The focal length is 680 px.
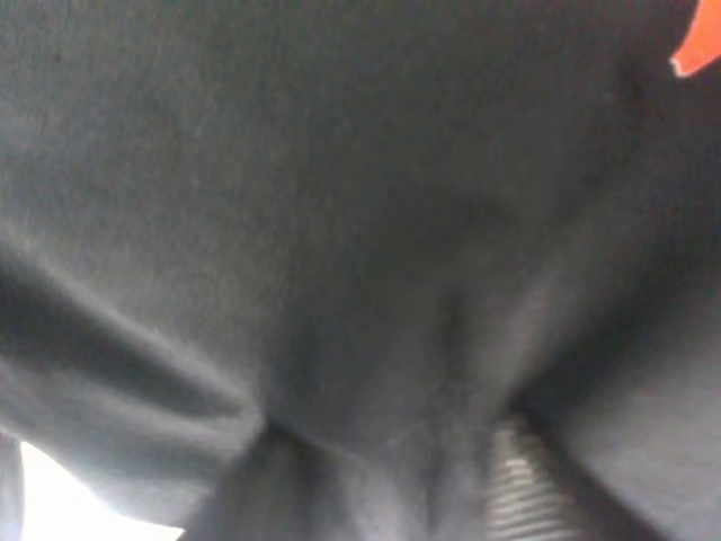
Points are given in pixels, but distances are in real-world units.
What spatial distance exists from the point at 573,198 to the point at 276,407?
6.2 centimetres

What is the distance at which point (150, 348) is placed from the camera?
0.392 ft

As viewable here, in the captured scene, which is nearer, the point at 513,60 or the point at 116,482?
the point at 513,60

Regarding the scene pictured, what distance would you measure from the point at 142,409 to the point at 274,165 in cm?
5.4

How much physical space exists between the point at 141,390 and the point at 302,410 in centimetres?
2.9

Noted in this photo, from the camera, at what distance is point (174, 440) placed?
0.129m

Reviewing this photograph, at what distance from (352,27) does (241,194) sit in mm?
31

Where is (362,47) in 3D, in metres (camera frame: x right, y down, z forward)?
(-0.001, -0.032, 0.096)

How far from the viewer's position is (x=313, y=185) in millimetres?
107

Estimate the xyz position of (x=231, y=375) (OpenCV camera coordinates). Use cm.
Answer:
(-2.4, 1.8, 12.0)

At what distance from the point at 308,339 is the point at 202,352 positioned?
1.8 cm

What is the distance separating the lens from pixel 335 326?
0.118 meters

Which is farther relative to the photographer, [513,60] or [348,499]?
[348,499]

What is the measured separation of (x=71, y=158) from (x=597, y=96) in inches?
3.10

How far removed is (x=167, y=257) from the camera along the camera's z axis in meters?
0.112

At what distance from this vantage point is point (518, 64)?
98 mm

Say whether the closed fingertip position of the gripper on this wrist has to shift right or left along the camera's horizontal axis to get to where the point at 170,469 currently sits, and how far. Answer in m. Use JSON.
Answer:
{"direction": "left", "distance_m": 0.041}

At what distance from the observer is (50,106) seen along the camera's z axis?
0.101 meters

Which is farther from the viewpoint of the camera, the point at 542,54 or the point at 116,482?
the point at 116,482

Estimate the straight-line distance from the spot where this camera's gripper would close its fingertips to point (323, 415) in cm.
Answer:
1.2

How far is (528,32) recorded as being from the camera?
0.310ft

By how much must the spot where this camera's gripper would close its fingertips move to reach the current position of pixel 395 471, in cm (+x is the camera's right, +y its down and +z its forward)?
(0.2, 0.7, 0.6)

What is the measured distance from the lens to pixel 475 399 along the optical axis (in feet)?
0.401

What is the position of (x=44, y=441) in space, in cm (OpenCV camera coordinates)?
(-6.1, 3.1, 13.0)
